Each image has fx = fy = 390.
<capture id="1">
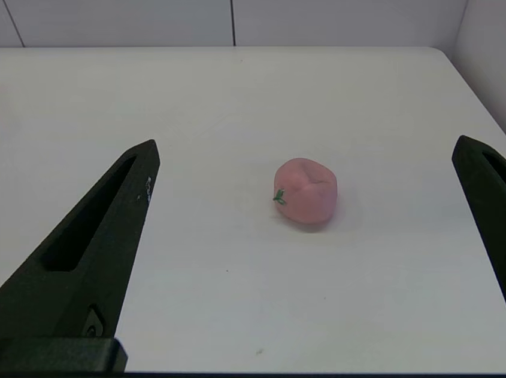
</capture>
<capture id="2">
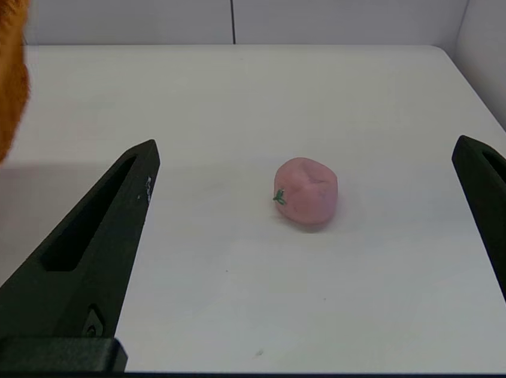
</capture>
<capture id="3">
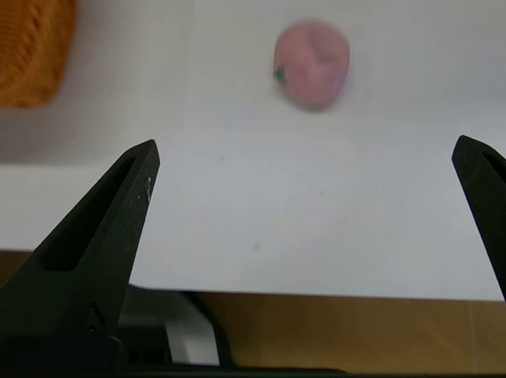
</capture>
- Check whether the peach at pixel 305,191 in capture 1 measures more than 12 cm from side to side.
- No
